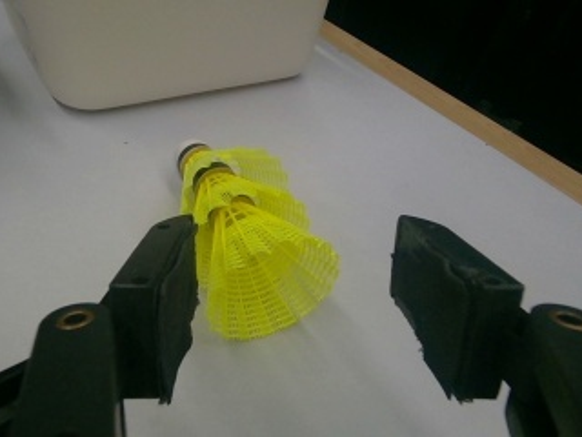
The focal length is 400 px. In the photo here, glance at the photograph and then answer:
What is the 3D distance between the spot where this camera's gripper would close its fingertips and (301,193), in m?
0.165

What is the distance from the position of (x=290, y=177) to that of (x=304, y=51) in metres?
0.150

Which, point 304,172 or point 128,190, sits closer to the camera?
point 128,190

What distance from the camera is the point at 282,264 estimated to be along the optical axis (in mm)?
206

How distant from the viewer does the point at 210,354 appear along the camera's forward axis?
0.597 ft

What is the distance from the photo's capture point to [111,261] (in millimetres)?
204

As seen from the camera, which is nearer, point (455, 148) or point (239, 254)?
point (239, 254)

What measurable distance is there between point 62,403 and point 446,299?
67mm

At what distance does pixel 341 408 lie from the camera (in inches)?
7.05

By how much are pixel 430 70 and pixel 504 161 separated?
124.7 centimetres

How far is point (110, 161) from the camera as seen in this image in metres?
0.257

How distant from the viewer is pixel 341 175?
0.985ft

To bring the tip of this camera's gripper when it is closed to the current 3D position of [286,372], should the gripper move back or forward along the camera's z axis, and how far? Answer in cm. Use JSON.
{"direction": "forward", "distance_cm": 7.2}

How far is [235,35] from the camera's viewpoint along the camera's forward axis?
1.020 feet

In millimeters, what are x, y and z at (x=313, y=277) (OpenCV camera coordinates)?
(11, 29, 199)

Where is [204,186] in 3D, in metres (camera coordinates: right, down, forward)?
(-0.046, -0.017, 0.205)

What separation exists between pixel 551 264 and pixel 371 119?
0.184 metres

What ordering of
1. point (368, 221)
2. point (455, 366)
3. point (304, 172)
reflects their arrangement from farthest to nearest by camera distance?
point (304, 172) → point (368, 221) → point (455, 366)

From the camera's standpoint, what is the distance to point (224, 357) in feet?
0.600

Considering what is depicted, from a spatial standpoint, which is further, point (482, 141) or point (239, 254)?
point (482, 141)

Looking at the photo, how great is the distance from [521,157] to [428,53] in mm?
1183

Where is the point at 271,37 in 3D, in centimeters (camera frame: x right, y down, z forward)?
(-1.7, -15.4, 33.4)

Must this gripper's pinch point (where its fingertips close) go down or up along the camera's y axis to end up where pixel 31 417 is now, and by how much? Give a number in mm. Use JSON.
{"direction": "down", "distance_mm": 17}

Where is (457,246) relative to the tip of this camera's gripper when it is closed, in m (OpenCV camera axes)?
(0.034, -0.001, -0.028)

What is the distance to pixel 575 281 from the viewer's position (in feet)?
0.908

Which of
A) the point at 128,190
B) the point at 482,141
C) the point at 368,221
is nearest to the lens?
the point at 128,190

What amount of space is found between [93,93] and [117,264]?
0.145m
